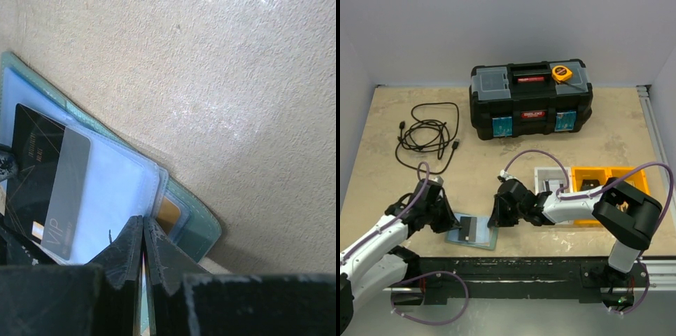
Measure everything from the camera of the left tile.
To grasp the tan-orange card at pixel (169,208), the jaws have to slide right.
